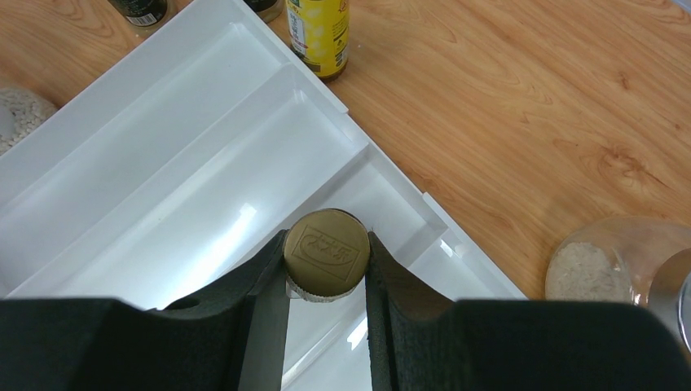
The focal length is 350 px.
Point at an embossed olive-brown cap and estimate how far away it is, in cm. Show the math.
Pixel: (327, 240)
Edges: (320, 210), (334, 298)
Apparent span = sqrt((334 - 320)^2 + (298 - 210)^2) = 89 px
Actual span: about 2.8 cm
Depth = focal length * actual span / apparent span = 350 * 2.8 / 89 = 11.0 cm
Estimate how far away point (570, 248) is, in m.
0.24
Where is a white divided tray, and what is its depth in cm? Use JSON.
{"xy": [207, 144], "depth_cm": 26.1}
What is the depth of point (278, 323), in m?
0.11
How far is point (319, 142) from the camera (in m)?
0.27
